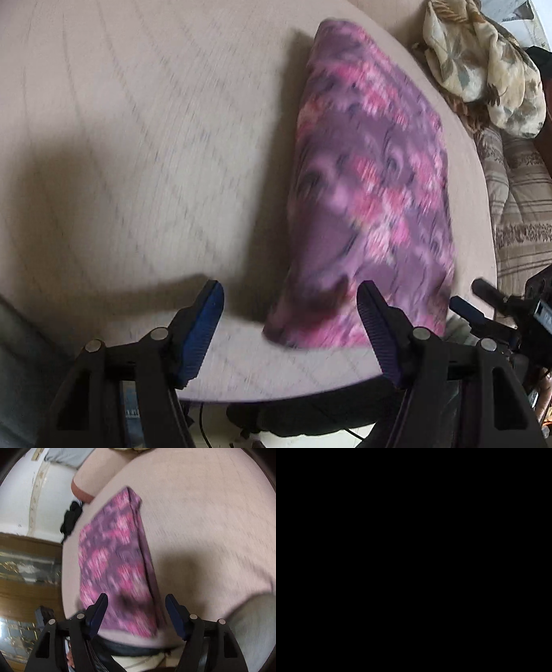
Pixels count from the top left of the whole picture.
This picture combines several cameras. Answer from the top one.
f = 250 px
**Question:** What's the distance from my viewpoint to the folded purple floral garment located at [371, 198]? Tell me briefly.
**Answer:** I'd say 13.8 centimeters.

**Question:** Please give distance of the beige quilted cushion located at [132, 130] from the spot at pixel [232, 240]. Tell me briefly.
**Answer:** Best guess: 8.9 centimeters.

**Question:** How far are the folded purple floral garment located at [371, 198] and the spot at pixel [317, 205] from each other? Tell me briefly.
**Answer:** 3.9 centimeters

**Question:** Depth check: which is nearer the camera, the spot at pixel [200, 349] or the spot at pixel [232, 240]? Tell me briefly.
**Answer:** The spot at pixel [200, 349] is closer to the camera.

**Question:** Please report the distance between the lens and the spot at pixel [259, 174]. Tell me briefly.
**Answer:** 15.7 centimeters or so.

